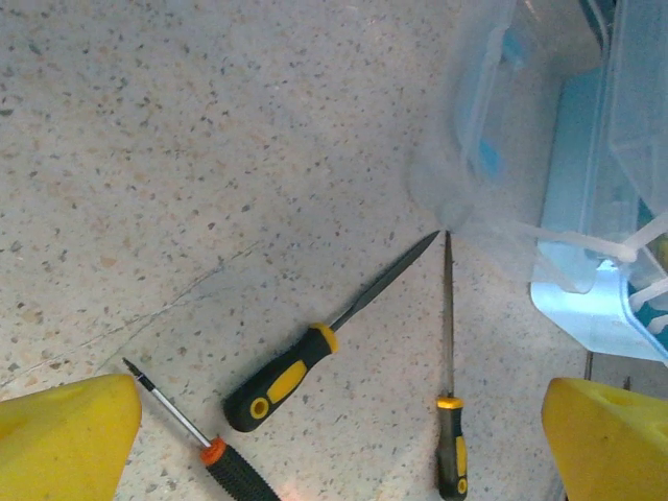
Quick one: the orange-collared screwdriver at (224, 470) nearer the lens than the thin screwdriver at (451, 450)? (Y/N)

Y.

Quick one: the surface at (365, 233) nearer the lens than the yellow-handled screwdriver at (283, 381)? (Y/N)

N.

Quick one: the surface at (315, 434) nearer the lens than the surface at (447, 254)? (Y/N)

Y.

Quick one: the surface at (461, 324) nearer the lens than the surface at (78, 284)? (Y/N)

N.

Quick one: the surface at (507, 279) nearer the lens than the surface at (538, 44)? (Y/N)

Y.

